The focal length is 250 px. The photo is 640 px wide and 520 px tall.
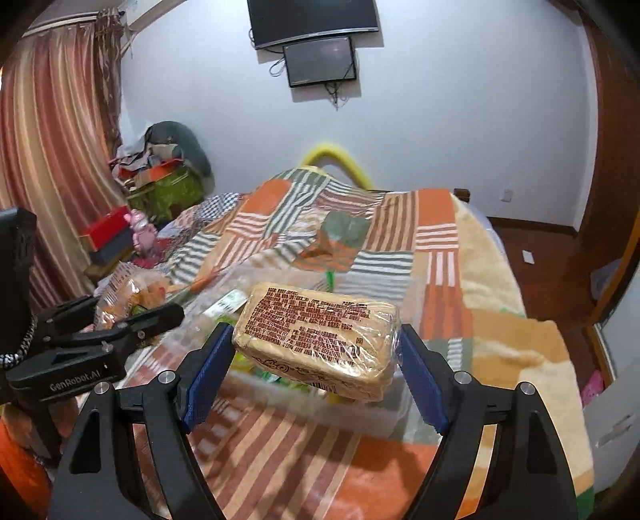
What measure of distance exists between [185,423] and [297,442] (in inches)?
6.96

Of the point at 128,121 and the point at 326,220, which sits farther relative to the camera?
the point at 128,121

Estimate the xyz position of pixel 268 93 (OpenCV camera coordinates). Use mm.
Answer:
(-274, -1075, 1257)

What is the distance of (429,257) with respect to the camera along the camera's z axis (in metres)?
0.478

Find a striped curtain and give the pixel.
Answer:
(52, 160)

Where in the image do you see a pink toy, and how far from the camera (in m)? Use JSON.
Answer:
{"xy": [142, 234], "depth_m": 0.932}

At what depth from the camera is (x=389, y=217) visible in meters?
0.620

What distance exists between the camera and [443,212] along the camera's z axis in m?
0.558

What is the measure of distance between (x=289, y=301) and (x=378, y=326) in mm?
42

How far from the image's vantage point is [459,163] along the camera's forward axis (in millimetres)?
1270

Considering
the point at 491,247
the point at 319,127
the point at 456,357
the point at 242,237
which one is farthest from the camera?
the point at 319,127

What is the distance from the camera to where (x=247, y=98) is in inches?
50.82

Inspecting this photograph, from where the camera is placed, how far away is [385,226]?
59.7cm

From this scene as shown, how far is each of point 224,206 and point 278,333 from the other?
41.37 inches

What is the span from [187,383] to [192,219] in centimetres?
117.9

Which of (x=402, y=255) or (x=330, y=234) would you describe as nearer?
(x=402, y=255)

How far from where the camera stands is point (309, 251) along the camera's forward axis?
53.4cm

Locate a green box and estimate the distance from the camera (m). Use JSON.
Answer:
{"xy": [168, 192], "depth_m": 1.387}

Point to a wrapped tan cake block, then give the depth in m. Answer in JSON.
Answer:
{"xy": [315, 339], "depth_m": 0.099}

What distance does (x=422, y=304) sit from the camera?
1.030 ft

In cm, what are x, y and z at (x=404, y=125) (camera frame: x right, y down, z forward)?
(54.3, -83.2, 122.4)

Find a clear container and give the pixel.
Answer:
[360,416]
